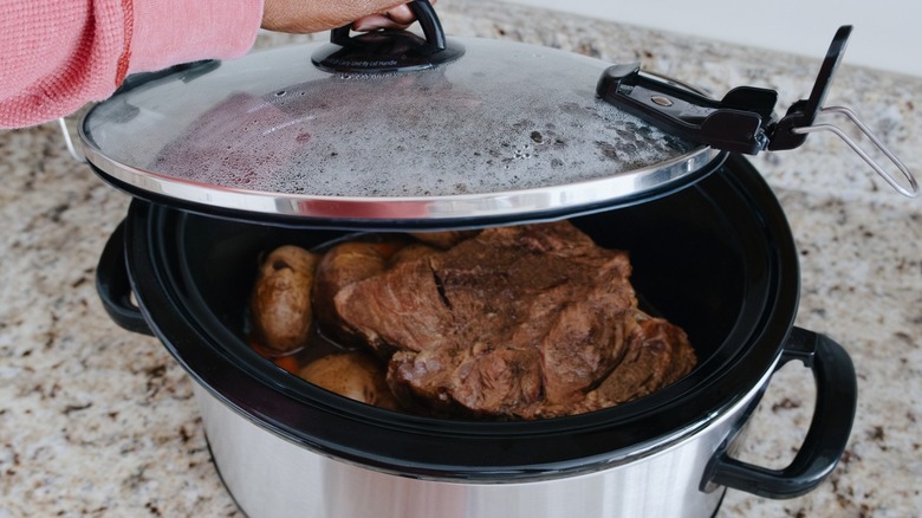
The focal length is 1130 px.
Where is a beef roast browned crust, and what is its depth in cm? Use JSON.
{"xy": [514, 325], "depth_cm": 61.4}
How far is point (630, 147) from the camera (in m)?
0.511
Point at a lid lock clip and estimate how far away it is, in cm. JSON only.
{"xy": [742, 112], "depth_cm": 49.5}
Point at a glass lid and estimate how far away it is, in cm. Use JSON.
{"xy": [388, 136], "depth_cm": 50.9}
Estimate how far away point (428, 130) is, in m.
0.512
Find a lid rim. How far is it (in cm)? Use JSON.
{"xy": [407, 205], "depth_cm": 47.4}
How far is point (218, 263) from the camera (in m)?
0.691
